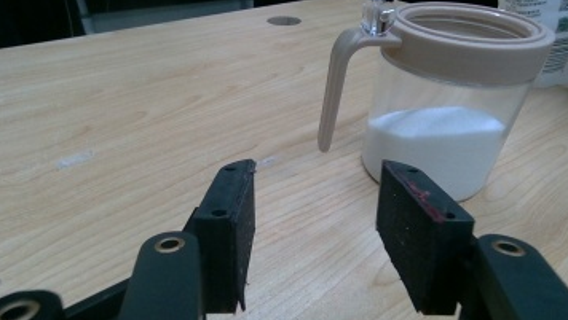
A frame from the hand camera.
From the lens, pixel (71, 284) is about one hundred fifty-six millimetres away.
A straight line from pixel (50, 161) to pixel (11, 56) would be two hundred thirty-two millimetres long.
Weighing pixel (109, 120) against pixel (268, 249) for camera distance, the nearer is pixel (268, 249).
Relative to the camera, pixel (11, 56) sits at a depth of three hundred seventy-six millimetres.
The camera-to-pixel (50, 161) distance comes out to two hundred twenty-nine millimetres.
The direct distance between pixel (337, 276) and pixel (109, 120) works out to two hundred fourteen millimetres.
